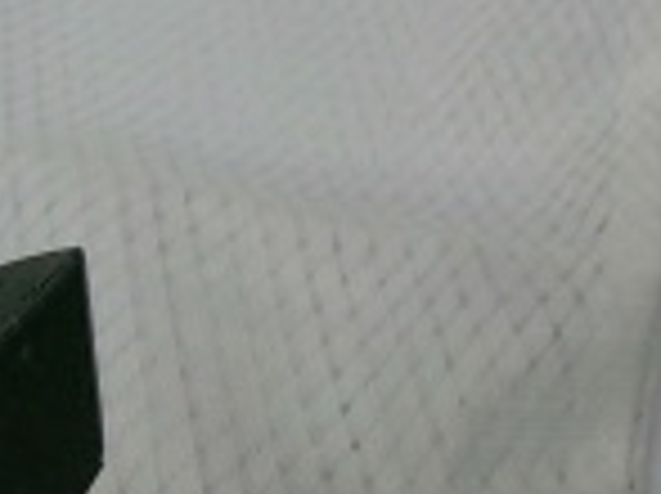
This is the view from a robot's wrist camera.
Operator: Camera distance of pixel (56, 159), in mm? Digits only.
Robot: 210
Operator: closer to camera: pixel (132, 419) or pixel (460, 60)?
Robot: pixel (132, 419)
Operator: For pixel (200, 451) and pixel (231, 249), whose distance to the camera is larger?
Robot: pixel (231, 249)
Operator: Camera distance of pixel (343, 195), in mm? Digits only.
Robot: 209
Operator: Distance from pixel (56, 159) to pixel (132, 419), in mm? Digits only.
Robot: 65
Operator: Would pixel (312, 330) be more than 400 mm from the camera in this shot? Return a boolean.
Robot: false
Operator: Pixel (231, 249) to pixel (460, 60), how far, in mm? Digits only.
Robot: 77
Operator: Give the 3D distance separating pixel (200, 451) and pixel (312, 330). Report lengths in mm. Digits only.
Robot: 32
